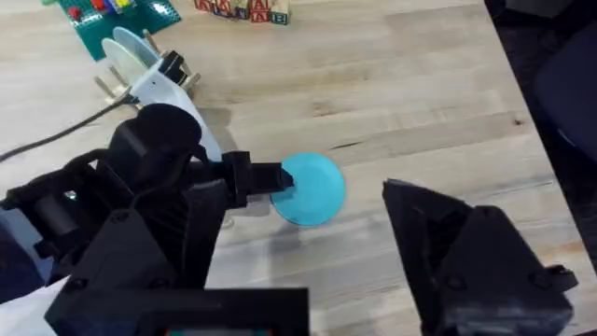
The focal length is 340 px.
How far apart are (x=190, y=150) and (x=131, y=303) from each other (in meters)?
0.221

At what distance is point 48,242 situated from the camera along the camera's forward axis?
0.935 feet

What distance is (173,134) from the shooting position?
30.1cm

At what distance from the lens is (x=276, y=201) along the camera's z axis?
1.700 feet

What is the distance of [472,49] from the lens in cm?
63.3

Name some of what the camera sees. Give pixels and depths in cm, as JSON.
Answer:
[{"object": "teal-blue plate", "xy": [312, 189], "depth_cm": 52.7}, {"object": "pale cream plate", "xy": [125, 63], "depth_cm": 47.6}, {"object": "paler light-blue plate", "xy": [128, 44], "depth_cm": 46.6}, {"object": "small wooden dish rack", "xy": [110, 86], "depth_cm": 55.7}]

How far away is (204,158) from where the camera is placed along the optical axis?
1.101ft

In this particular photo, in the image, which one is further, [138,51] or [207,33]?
[207,33]

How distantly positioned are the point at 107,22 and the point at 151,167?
0.434 meters

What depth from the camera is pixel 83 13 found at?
58.6 centimetres

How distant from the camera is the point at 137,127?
0.949 feet

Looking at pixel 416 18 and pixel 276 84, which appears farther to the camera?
pixel 416 18

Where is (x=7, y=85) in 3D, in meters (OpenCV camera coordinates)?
(-0.470, -0.124, 0.544)

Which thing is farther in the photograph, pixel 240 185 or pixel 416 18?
pixel 416 18

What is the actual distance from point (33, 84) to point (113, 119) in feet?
0.477

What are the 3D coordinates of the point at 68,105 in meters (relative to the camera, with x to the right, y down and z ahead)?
(-0.372, -0.092, 0.542)

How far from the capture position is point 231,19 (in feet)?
2.003

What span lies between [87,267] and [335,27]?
1.950 feet
